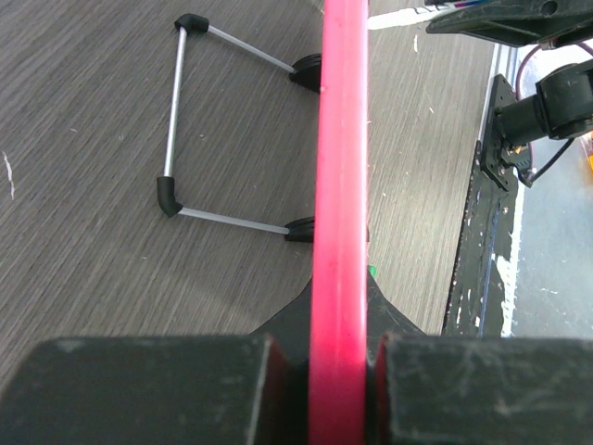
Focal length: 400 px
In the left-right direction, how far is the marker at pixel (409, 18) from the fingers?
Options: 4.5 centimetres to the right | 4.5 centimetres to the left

4.5 centimetres to the right

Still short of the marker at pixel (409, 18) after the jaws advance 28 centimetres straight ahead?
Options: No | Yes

No

